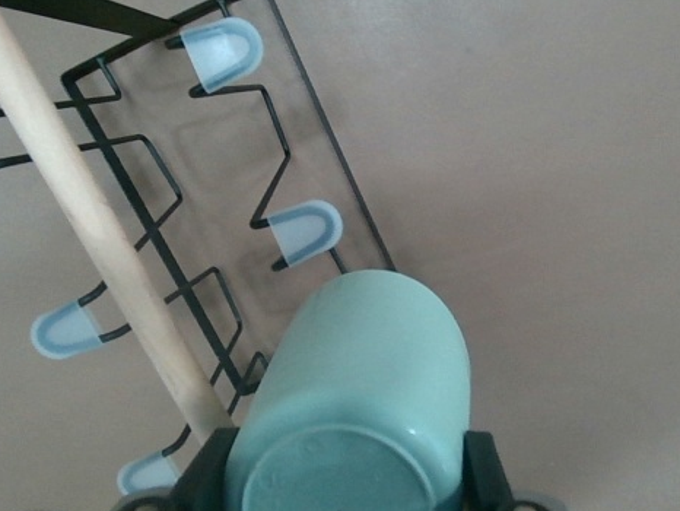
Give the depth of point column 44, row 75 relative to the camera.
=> Roughly 34.7 centimeters
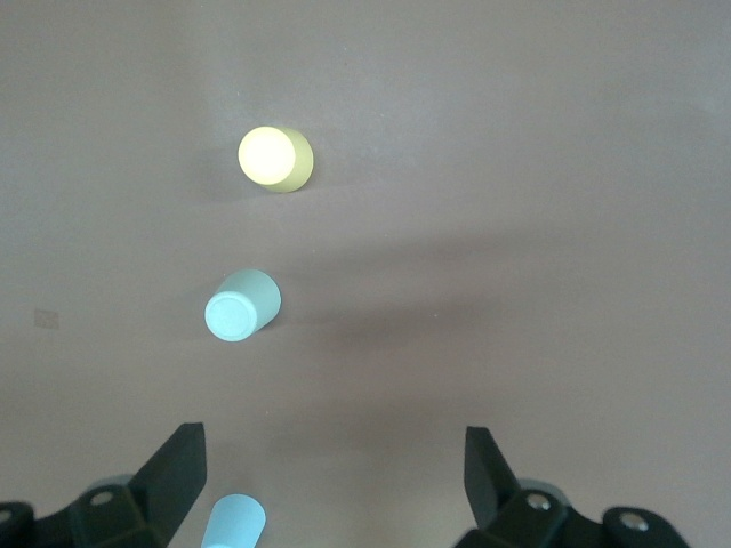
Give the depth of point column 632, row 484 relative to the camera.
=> Roughly 60.3 centimeters
